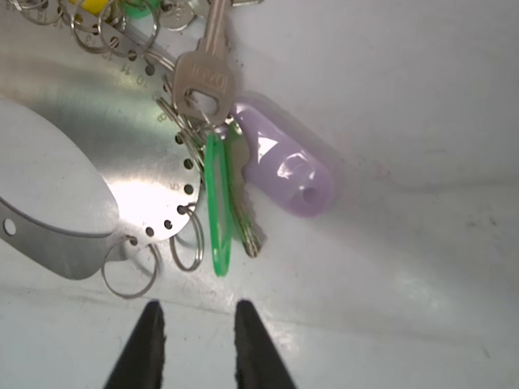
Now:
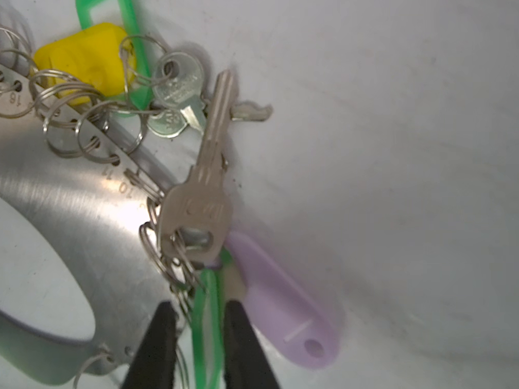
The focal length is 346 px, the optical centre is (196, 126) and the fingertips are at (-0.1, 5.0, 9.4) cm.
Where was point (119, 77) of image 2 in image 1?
out of view
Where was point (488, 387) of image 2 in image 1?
[463, 210]
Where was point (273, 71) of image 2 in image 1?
out of view
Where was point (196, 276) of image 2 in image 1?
[206, 137]
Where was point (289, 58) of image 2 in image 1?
out of view
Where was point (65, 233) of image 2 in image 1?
[89, 132]
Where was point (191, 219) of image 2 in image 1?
[199, 85]
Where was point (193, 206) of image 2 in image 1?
[201, 73]
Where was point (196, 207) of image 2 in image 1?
[204, 74]
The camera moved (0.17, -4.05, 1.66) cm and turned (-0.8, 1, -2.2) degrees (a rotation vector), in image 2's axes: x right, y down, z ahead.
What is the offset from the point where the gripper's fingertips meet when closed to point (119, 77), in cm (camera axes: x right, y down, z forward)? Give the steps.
Same point in image 1: out of view, so can't triangulate
Depth by eye ≈ 11.4 cm
Right of the camera = (x − centre x) × depth ÷ focal length = (119 − 196) × 11.4 ÷ 346 = -2.5 cm
Down from the camera = (y − centre y) × depth ÷ focal length = (77 − 126) × 11.4 ÷ 346 = -1.6 cm
Offset = (right, down, depth) − fingertips = (-2.5, -1.6, 11.4) − (-0.1, 5.0, 9.4) = (-2.4, -6.6, 2.0) cm
Is that point where the fingertips would close? no
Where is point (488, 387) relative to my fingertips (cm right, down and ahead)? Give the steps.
Same point in image 1: (463, 210)
Lens distortion: small
Without the rotation = (463, 210) rotated by (0.8, -1, 2.2) degrees = (449, 214)
Parallax in y = 214 − 387 = -173 px
Pixels from centre = 214 − 126 = 88 px
Depth = (focal length × move down − pixels from centre × move ahead) ÷ parallax = (346 × (-4.05) − 88 × 1.66) ÷ (-173) = (-1401.3 − 146.08) ÷ (-173) = -1547.38 ÷ (-173) = 8.9 cm
Right of the camera ≈ 7.5 cm
Down from the camera ≈ 6.4 cm
Offset = (right, down, depth) − fingertips = (7.5, 6.4, 8.9) − (-0.1, 5.0, 9.4) = (7.6, 1.4, -0.5) cm
Is that point where the fingertips would close? no
